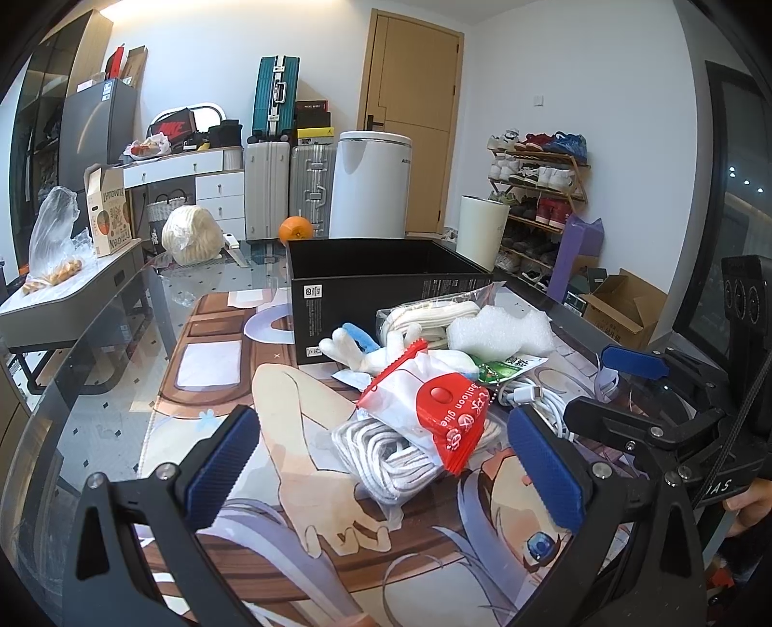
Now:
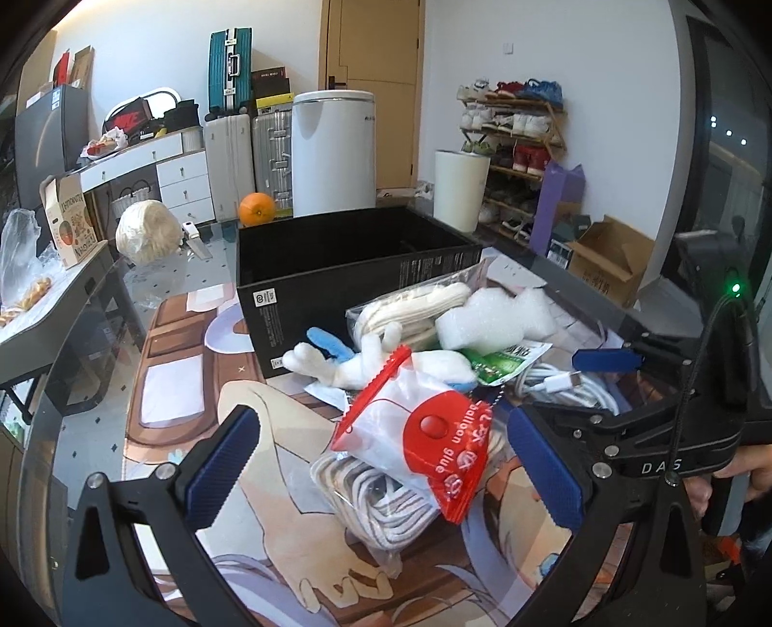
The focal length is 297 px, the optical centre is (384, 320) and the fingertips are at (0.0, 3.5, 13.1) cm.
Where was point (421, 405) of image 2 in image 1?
[432, 379]
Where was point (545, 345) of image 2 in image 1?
[542, 359]
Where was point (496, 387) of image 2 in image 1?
[493, 385]
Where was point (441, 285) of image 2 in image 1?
[456, 300]
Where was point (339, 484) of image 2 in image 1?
[357, 441]
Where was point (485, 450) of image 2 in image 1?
[482, 421]
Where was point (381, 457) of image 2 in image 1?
[397, 414]
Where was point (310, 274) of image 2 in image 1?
[351, 278]
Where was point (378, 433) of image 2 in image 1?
[396, 392]
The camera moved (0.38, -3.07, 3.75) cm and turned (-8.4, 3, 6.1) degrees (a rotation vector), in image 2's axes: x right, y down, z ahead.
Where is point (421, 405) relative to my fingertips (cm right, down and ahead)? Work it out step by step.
Match in image 1: (432, 379)
Lens distortion: small
With the camera's turn undone = (432, 379) rotated by (8.4, -3, -6.1) degrees = (419, 330)
Shift in y = 330 - 405 = -75 px
Pixels from centre = 330 - 320 = 10 px
Depth = (focal length * move down - pixels from centre * move ahead) / shift = (297 * (-3.07) - 10 * 3.75) / (-75) = (-911.79 - 37.5) / (-75) = -949.29 / (-75) = 12.7 cm
Right of the camera = (x - centre x) * depth / focal length = (421 - 384) * 12.7 / 297 = 1.6 cm
Down from the camera = (y - centre y) * depth / focal length = (405 - 320) * 12.7 / 297 = 3.6 cm
Offset = (right, down, depth) - fingertips = (1.6, 3.6, 12.7) - (0.0, 3.5, 13.1) = (1.6, 0.1, -0.4) cm
If I closed now, would that point be between the fingertips? yes
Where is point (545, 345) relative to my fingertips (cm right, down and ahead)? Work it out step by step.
Match in image 1: (542, 359)
Lens distortion: large, but it mostly cancels out here
With the camera's turn undone = (542, 359) rotated by (8.4, -3, -6.1) degrees = (523, 299)
Shift in y = 299 - 345 = -46 px
Pixels from centre = 299 - 320 = -21 px
Depth = (focal length * move down - pixels from centre * move ahead) / shift = (297 * (-3.07) - (-21) * 3.75) / (-46) = (-911.79 - (-78.75)) / (-46) = -833.04 / (-46) = 18.1 cm
Right of the camera: about 11.0 cm
Down from the camera: about 1.7 cm
Offset = (right, down, depth) - fingertips = (11.0, 1.7, 18.1) - (0.0, 3.5, 13.1) = (11.0, -1.8, 5.0) cm
If I closed now, would that point be between the fingertips? no
